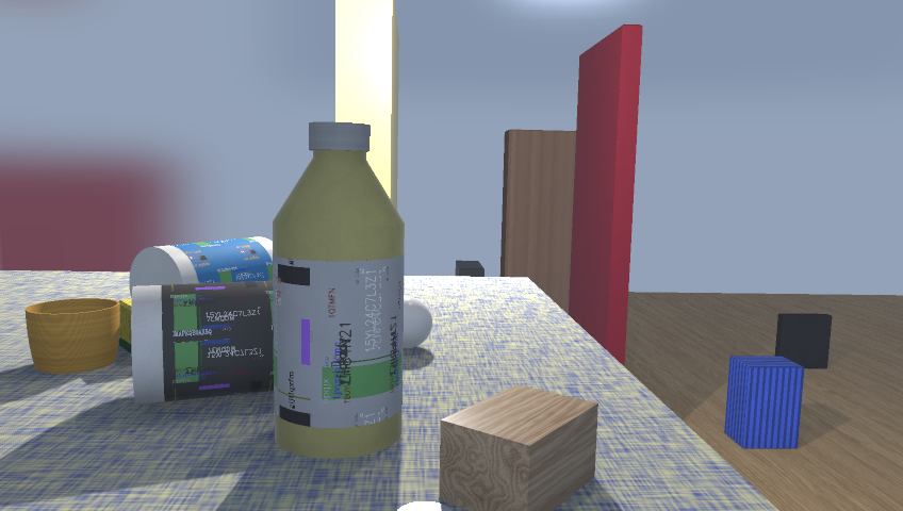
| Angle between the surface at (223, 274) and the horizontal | 73° |
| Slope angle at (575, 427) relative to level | 90° |
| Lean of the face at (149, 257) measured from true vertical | 0° |
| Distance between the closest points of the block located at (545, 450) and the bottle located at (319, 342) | 0.052 metres |
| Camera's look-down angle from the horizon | 7° |
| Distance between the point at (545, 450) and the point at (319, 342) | 0.115 metres |
